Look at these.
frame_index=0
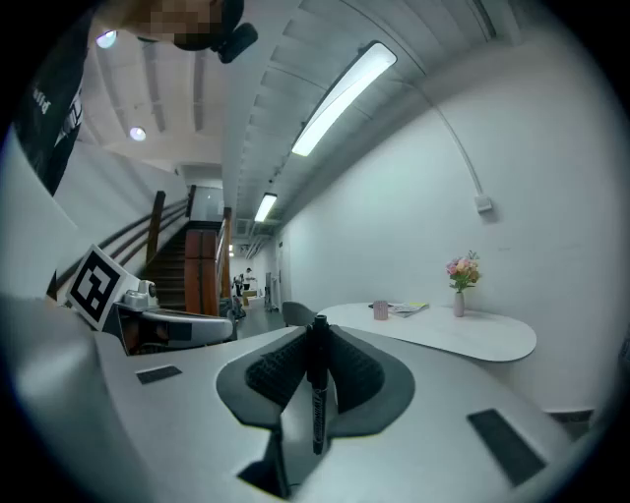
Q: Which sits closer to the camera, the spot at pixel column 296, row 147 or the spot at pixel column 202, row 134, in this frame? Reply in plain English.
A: The spot at pixel column 296, row 147, I think.
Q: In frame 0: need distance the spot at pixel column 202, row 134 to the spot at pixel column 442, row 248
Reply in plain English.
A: Just about 5.1 metres.
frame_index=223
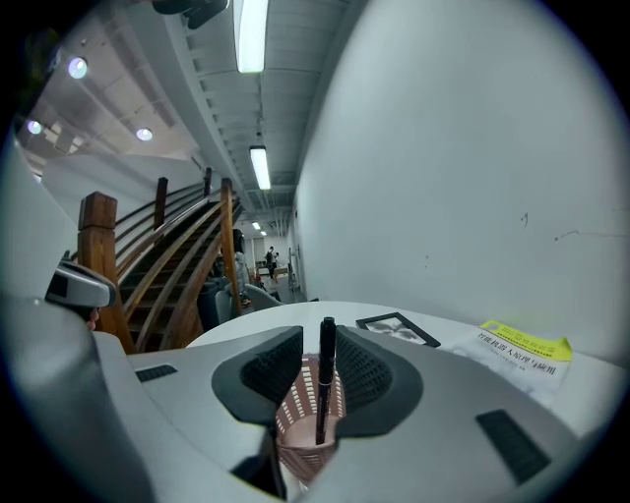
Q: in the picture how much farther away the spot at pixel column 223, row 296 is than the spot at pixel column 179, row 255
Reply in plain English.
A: By about 0.6 metres.
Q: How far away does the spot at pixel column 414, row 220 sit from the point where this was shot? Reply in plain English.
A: 0.4 metres.
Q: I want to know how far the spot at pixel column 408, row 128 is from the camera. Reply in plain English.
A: Looks like 0.3 metres.
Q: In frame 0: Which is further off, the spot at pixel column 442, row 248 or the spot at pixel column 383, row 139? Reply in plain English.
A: I'd go with the spot at pixel column 383, row 139.
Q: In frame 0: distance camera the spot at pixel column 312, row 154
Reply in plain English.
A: 1.9 metres, roughly.
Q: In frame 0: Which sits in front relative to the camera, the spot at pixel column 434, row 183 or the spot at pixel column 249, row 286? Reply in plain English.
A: Going with the spot at pixel column 434, row 183.
